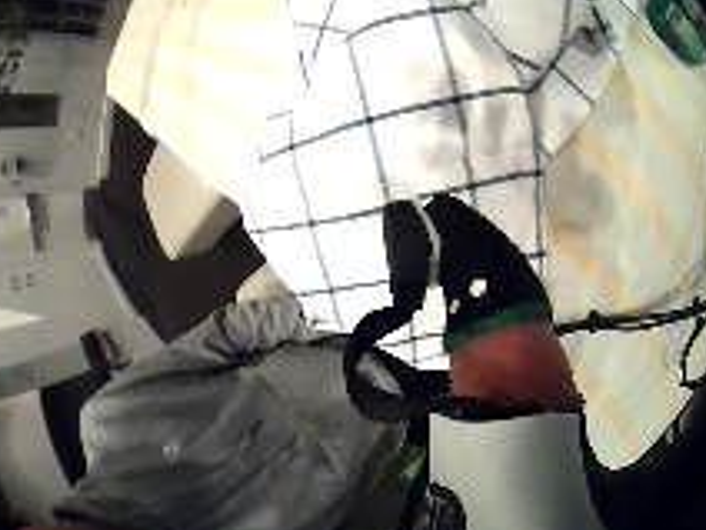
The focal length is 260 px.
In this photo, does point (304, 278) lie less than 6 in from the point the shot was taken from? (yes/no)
No
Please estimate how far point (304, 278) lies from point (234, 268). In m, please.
1.34 m
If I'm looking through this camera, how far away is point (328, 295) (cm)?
21 cm
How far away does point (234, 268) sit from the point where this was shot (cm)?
139 cm
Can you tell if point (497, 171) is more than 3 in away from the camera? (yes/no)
Yes
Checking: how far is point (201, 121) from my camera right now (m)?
0.25 m
